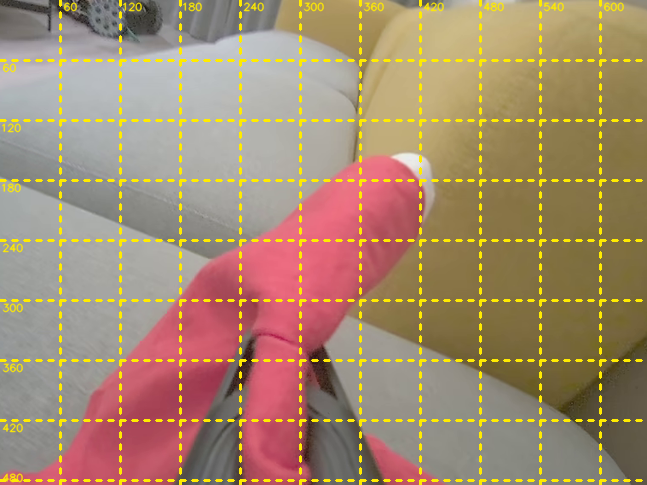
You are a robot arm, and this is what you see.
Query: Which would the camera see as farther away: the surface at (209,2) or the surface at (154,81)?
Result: The surface at (209,2)
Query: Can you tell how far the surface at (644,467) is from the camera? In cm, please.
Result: 41.6 cm
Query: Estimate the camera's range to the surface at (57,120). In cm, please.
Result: 53.0 cm
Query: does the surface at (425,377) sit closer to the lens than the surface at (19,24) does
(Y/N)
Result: Y
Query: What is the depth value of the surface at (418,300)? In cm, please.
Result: 47.3 cm
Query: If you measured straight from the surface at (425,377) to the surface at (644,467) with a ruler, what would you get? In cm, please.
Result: 26.2 cm
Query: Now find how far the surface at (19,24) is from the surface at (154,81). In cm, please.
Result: 189.9 cm
